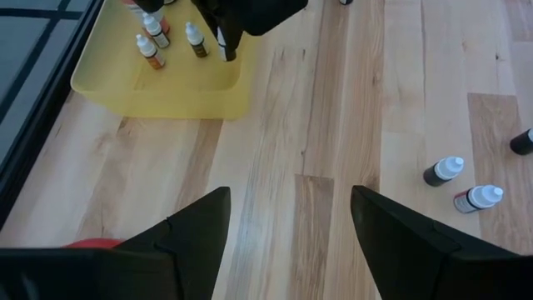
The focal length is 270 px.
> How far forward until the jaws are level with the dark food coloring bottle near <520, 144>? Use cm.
14.2 cm
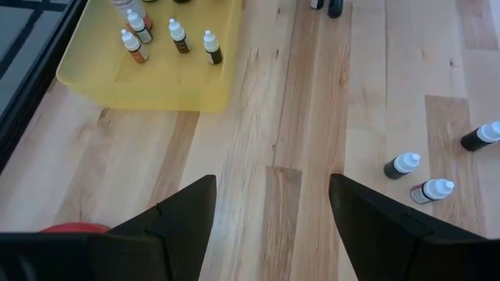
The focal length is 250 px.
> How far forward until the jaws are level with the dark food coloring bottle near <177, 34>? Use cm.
24.7 cm
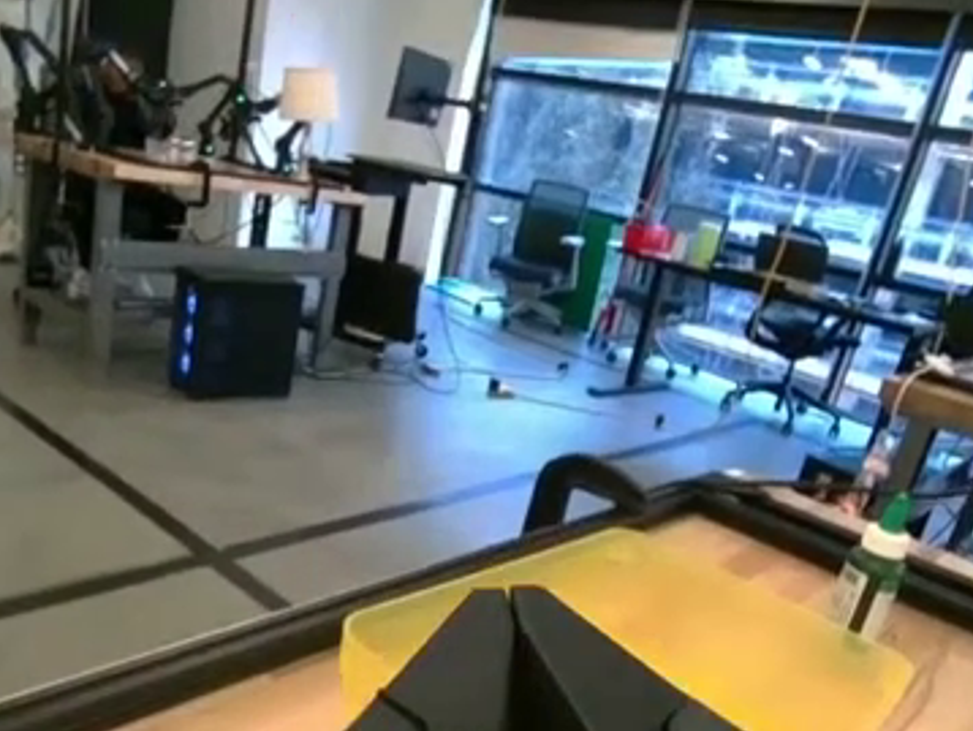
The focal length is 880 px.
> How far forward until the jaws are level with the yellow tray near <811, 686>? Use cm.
32.5 cm
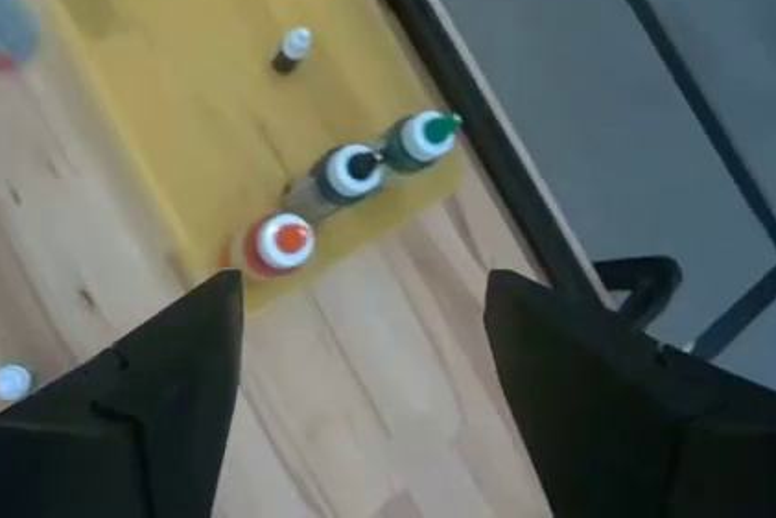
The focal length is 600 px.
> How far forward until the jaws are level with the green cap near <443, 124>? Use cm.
23.7 cm
